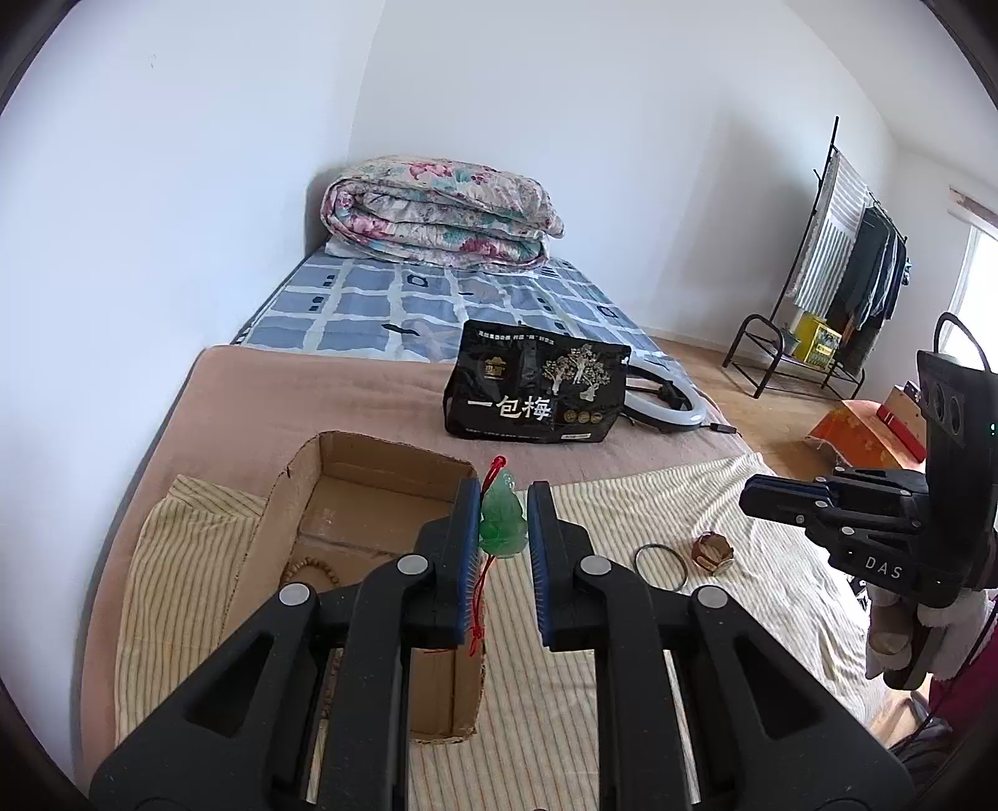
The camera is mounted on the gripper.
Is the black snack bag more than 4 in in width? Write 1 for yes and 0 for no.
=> 1
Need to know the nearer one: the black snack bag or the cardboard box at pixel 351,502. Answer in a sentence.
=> Out of the black snack bag and the cardboard box at pixel 351,502, closest to the camera is the cardboard box.
